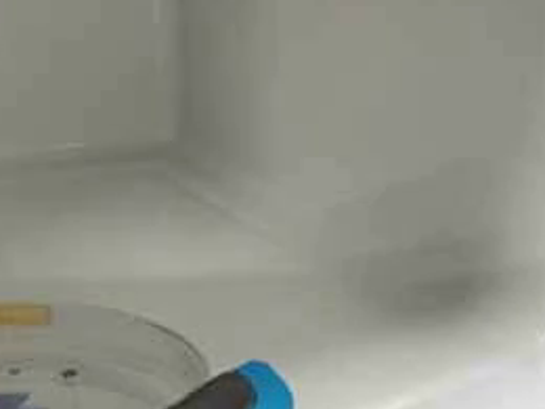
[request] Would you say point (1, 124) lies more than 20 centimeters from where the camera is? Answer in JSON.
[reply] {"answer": true}
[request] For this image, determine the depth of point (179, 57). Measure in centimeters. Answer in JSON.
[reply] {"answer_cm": 40.7}
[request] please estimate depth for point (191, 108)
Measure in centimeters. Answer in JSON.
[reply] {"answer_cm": 40.7}
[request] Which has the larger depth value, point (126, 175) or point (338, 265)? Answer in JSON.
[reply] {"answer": "point (126, 175)"}
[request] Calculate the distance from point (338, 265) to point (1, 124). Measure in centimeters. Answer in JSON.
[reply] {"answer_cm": 16.0}
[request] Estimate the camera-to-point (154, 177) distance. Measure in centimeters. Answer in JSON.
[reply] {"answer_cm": 39.7}
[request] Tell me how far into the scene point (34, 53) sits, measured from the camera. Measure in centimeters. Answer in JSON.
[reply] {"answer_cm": 39.1}
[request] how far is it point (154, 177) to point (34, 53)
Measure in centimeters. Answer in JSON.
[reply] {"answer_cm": 6.5}
